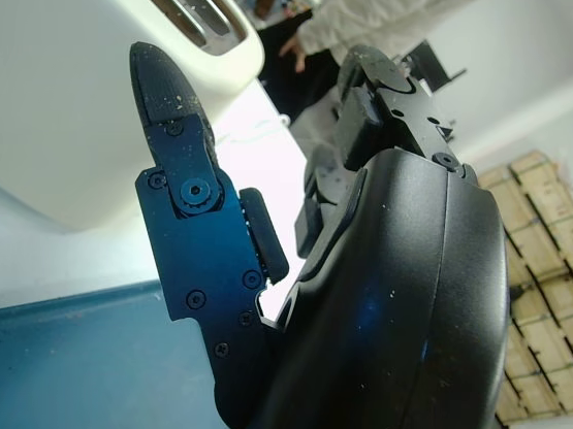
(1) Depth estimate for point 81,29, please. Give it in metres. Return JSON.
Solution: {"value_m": 0.13}
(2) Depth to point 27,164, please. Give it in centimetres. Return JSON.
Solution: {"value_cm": 17}
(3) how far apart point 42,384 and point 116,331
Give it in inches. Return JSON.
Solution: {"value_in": 2}
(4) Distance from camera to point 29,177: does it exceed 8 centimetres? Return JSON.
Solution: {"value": true}
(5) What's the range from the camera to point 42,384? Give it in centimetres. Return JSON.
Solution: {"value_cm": 16}
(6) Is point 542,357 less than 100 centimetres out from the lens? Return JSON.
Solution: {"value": false}
